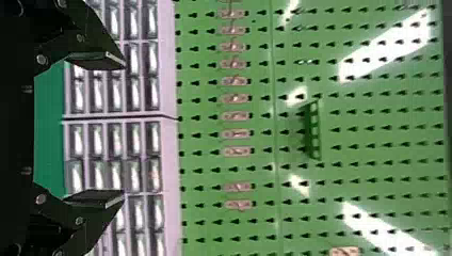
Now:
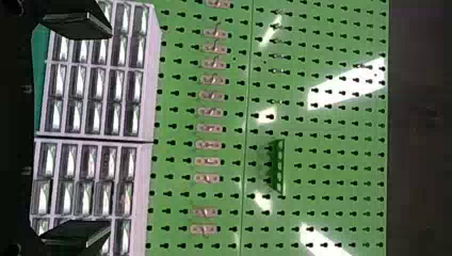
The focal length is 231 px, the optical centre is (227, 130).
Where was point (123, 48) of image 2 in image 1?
[134, 20]
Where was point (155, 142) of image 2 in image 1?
[179, 119]
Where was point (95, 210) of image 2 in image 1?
[126, 187]
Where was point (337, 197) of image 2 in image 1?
[385, 162]
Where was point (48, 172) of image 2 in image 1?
[78, 152]
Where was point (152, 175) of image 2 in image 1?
[181, 153]
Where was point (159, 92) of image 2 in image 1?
[178, 67]
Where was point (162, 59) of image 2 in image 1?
[177, 32]
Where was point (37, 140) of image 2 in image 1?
[64, 122]
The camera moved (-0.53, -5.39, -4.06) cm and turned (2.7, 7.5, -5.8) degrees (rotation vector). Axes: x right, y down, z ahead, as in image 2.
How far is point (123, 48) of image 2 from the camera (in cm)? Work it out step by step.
Same point in image 1: (134, 20)
Lens distortion: small
Without the rotation = (134, 20) rotated by (-2.7, -7.5, 5.8) degrees = (111, 16)
Disparity in y = 16 - 48 = -32 px
Pixels from centre = 16 - 130 = -114 px
Depth = (focal length * move down - pixels from centre * move ahead) / disparity = (231 * (-5.39) - (-114) * (-4.06)) / (-32) = (-1245.09 - 462.84) / (-32) = -1707.93 / (-32) = 53.4 cm
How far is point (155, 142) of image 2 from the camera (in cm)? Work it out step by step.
Same point in image 1: (179, 119)
Lens distortion: small
Without the rotation = (179, 119) rotated by (-2.7, -7.5, 5.8) degrees = (147, 123)
Disparity in y = 123 - 142 = -19 px
Pixels from centre = 123 - 130 = -7 px
Depth = (focal length * move down - pixels from centre * move ahead) / disparity = (231 * (-5.39) - (-7) * (-4.06)) / (-19) = (-1245.09 - 28.42) / (-19) = -1273.51 / (-19) = 67.0 cm
